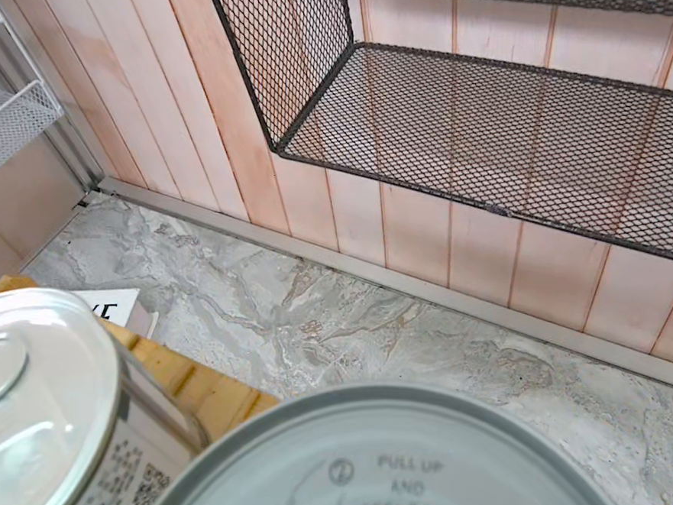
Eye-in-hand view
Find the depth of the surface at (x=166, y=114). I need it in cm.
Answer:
~62.3cm
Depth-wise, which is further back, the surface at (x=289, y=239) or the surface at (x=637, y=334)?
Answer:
the surface at (x=289, y=239)
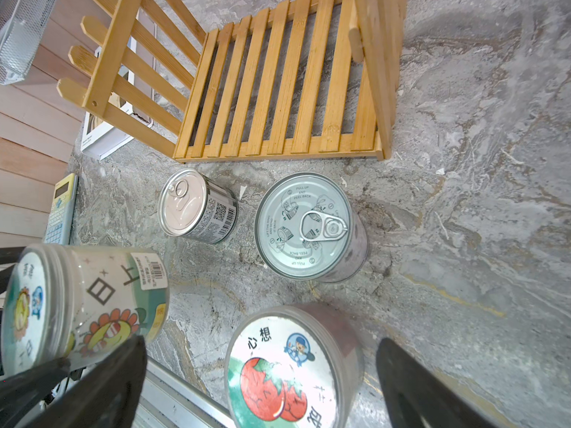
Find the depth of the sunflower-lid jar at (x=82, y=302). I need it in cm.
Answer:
~14.0cm
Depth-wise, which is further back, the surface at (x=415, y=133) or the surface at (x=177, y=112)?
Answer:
the surface at (x=177, y=112)
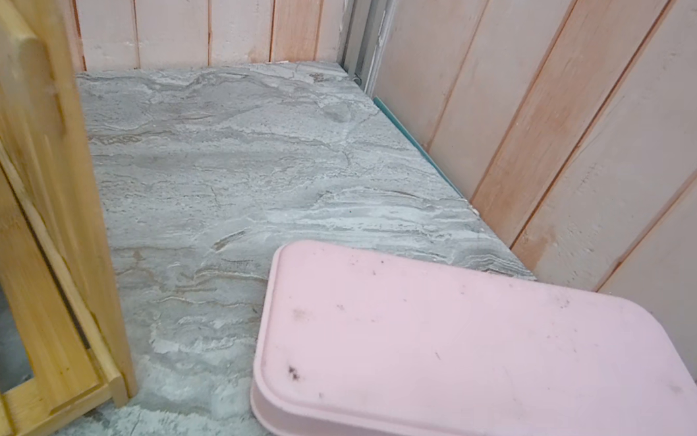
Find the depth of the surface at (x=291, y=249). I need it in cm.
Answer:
~23.0cm
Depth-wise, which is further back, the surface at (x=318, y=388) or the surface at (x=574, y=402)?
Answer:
the surface at (x=574, y=402)
